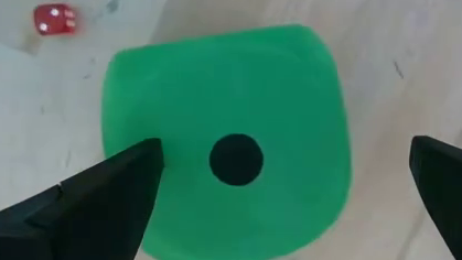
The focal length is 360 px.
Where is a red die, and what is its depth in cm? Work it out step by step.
Position in the image: (54, 15)
Edges: (53, 3), (56, 34)
Span in pixels = √((56 - 53)² + (34 - 3)²) = 31 px
Real span ≈ 1.4 cm
Depth = focal length × real span / span in pixels = 360 × 1.4 / 31 = 16.3 cm
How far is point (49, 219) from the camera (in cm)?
6.1
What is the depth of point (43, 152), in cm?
17.0
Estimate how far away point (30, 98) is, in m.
0.167
